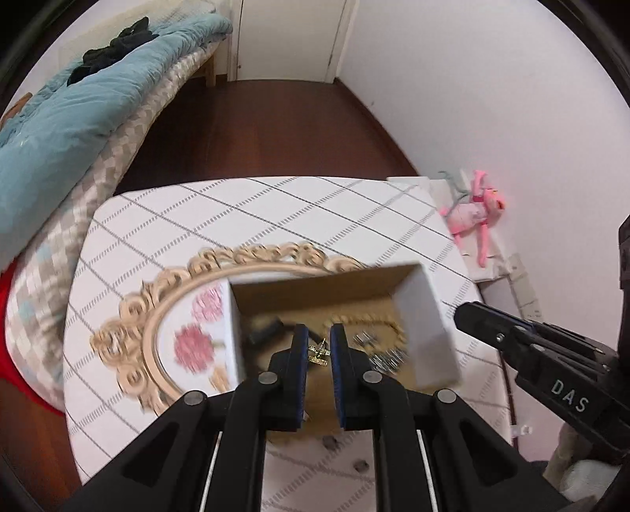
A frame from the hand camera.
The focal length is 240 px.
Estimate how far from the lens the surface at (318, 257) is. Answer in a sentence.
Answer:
From the viewpoint of this photo, the surface at (318, 257) is 11.1 inches away.
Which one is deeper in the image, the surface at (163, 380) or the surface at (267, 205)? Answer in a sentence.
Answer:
Of the surface at (267, 205) and the surface at (163, 380), the more distant from the viewpoint is the surface at (267, 205).
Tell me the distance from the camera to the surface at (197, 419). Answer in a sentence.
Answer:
The distance between the lens and the surface at (197, 419) is 2.1 inches.
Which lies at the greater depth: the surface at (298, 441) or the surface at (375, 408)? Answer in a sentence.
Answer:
Of the surface at (298, 441) and the surface at (375, 408), the more distant from the viewpoint is the surface at (298, 441).
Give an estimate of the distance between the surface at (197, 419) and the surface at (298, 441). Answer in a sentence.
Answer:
Taking depth into account, the surface at (197, 419) and the surface at (298, 441) are 6.8 inches apart.
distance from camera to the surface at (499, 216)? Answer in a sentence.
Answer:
Seen from the camera, the surface at (499, 216) lies at a depth of 25.6 inches.
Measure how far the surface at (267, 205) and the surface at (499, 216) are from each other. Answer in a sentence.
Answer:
The estimated distance from the surface at (499, 216) to the surface at (267, 205) is 31.0 inches.
